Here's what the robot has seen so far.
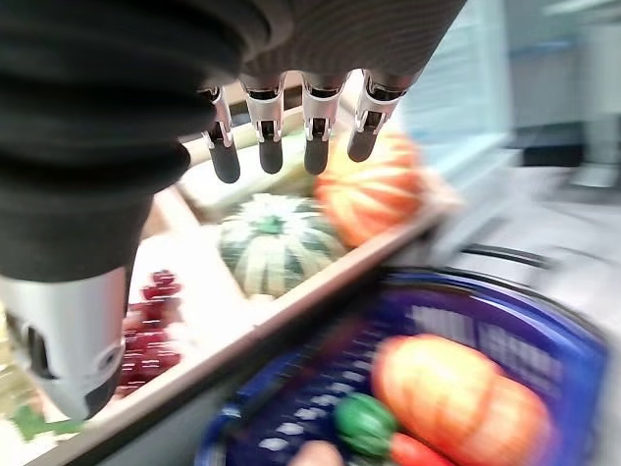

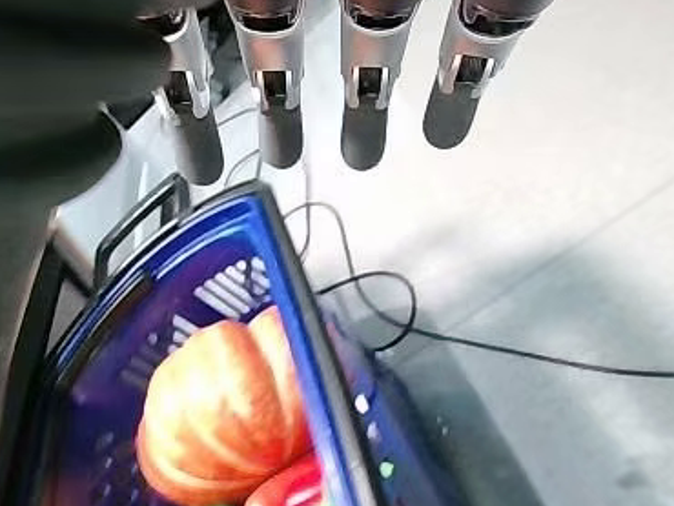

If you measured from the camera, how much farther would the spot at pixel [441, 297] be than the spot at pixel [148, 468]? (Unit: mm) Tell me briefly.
323 mm.
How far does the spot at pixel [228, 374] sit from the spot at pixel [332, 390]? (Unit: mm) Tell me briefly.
213 mm
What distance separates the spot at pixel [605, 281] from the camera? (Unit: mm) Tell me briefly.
711 mm.
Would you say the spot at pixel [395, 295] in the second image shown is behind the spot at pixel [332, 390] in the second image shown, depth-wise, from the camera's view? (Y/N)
Y
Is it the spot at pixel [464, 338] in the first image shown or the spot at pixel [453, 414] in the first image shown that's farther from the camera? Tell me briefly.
the spot at pixel [464, 338] in the first image shown
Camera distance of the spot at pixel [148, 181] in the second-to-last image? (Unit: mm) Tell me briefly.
I'd estimate 61 mm.
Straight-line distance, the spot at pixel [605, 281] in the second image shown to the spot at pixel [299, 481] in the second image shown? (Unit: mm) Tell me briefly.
approx 456 mm
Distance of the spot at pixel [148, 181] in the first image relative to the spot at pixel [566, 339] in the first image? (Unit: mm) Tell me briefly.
About 527 mm.
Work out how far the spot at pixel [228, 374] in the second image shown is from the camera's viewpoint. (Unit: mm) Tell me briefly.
Looks like 495 mm.
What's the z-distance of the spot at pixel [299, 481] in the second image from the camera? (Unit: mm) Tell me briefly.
The spot at pixel [299, 481] in the second image sits about 470 mm away.
